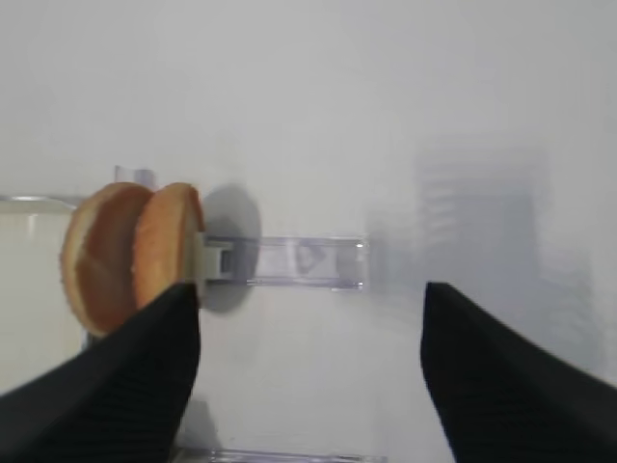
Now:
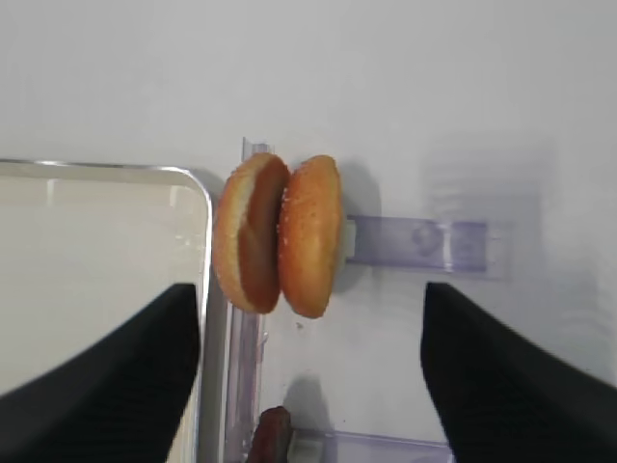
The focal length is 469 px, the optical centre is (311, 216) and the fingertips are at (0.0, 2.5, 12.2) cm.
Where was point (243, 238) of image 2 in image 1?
[84, 269]
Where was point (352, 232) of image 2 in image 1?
[214, 255]
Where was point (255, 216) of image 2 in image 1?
[101, 246]
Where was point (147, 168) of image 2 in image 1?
[8, 198]
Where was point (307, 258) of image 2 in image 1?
[148, 284]
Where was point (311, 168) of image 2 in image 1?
[159, 196]
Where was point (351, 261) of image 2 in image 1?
[228, 283]
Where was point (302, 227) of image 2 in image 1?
[142, 255]
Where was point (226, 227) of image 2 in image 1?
[68, 259]
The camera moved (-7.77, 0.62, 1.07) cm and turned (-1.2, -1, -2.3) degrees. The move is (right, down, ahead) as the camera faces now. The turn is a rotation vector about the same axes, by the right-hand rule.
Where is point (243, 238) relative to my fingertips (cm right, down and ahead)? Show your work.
In image 1: (84, 269)
Lens distortion: small
With the camera's turn undone = (84, 269) rotated by (1.2, 1, 2.3) degrees = (93, 250)
Shift in x = 93 - 243 = -150 px
Pixels from centre = 93 - 311 = -218 px
Depth = (focal length * move right - pixels from centre * move ahead) / shift = (469 * (-7.77) - (-218) * 1.07) / (-150) = (-3644.13 - (-233.26)) / (-150) = -3410.87 / (-150) = 22.7 cm
Right of the camera = (x - centre x) * depth / focal length = (243 - 311) * 22.7 / 469 = -3.3 cm
Down from the camera = (y - centre y) * depth / focal length = (238 - 216) * 22.7 / 469 = 1.1 cm
Offset = (right, down, depth) - fingertips = (-3.3, 1.1, 22.7) - (0.0, 2.5, 12.2) = (-3.3, -1.4, 10.5) cm
Between the fingers? no
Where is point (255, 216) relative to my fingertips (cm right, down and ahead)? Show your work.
In image 1: (101, 246)
Lens distortion: small
With the camera's turn undone = (101, 246) rotated by (1.2, 1, 2.3) degrees = (110, 228)
Shift in x = 110 - 255 = -145 px
Pixels from centre = 110 - 311 = -201 px
Depth = (focal length * move right - pixels from centre * move ahead) / shift = (469 * (-7.77) - (-201) * 1.07) / (-145) = (-3644.13 - (-215.07)) / (-145) = -3429.06 / (-145) = 23.6 cm
Right of the camera = (x - centre x) * depth / focal length = (255 - 311) * 23.6 / 469 = -2.8 cm
Down from the camera = (y - centre y) * depth / focal length = (216 - 216) * 23.6 / 469 = 0.0 cm
Offset = (right, down, depth) - fingertips = (-2.8, 0.0, 23.6) - (0.0, 2.5, 12.2) = (-2.8, -2.5, 11.4) cm
Between the fingers? no
